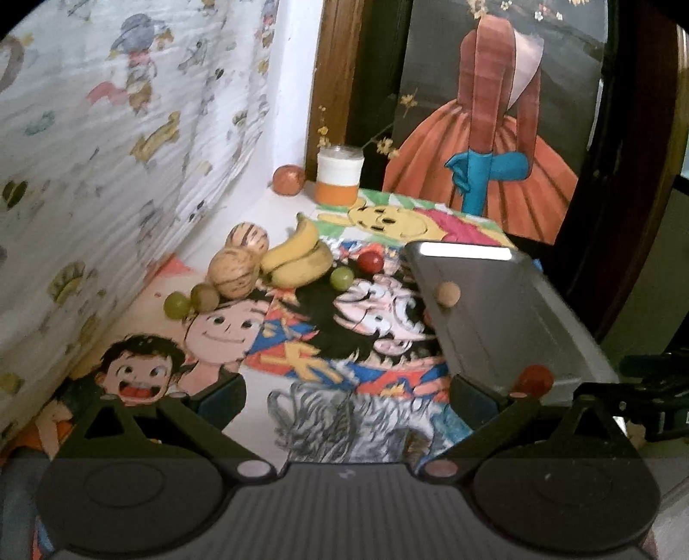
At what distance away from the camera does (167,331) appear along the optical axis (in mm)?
255

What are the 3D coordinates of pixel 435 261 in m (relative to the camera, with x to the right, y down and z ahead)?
(0.122, -0.052, 0.433)

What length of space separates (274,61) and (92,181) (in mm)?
486

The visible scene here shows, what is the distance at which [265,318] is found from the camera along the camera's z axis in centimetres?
29.0

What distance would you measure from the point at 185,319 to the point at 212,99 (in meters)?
0.259

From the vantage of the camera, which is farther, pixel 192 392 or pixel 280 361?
pixel 280 361

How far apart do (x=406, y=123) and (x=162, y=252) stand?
28.13 inches

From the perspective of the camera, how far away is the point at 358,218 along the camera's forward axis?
1.767 ft

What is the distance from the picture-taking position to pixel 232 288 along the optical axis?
0.287 m

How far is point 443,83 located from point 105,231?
0.829 m

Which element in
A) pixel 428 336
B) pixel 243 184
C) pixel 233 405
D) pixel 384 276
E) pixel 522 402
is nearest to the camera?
pixel 522 402

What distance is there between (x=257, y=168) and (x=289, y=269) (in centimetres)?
32.7

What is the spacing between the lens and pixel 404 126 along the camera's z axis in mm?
752

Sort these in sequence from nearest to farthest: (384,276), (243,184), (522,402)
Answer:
1. (522,402)
2. (384,276)
3. (243,184)

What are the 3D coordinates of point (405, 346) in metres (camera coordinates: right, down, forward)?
(0.053, 0.044, 0.289)

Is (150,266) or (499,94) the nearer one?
(150,266)

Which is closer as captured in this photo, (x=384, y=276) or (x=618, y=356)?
(x=384, y=276)

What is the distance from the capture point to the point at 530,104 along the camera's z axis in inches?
25.90

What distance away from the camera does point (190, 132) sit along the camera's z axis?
261 mm

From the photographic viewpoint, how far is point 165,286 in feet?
0.970

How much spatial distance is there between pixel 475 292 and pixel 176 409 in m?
0.367

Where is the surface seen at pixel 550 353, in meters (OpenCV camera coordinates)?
(0.222, 0.060, 0.295)

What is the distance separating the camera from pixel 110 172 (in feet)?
0.555
